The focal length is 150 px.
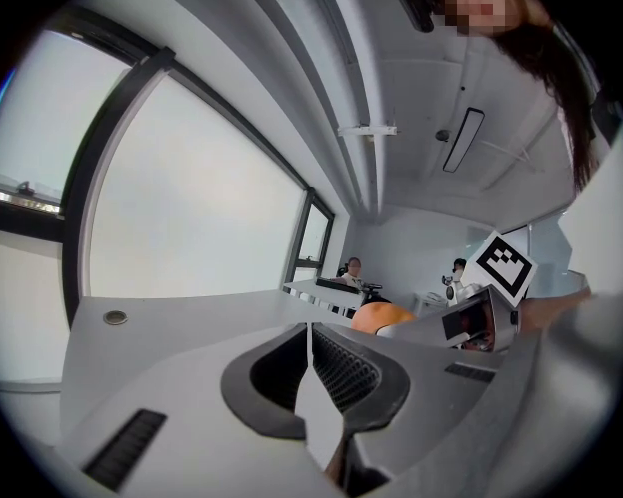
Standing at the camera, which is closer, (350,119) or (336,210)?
(350,119)

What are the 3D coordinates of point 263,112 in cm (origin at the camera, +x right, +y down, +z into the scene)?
(-28.4, -81.2, 69.0)

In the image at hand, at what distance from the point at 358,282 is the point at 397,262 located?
1.28 meters

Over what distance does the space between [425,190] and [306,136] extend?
3.22 m

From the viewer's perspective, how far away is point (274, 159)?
1.13 m

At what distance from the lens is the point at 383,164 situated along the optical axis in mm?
1212

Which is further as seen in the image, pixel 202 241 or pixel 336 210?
pixel 336 210

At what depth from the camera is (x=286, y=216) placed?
1490 millimetres

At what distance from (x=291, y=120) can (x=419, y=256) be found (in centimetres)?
312.1

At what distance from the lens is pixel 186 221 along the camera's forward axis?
689 millimetres

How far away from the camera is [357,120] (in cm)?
84.9

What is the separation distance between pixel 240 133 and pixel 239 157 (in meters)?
0.17

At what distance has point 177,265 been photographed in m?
0.68

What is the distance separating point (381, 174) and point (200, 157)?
1532mm

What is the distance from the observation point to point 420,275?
260.0 centimetres

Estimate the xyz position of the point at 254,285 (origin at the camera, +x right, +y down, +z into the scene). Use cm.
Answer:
(-50.8, 32.7, 127.9)

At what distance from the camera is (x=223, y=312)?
1.478 ft

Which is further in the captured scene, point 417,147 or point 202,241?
point 417,147

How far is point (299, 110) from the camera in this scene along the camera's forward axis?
2.565 ft

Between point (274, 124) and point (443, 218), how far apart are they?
3482mm

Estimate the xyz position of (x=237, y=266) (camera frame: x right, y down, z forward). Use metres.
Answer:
(-0.565, 0.134, 1.081)

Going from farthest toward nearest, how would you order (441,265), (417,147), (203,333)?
(441,265)
(417,147)
(203,333)

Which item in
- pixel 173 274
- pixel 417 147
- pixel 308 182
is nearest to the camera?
pixel 173 274
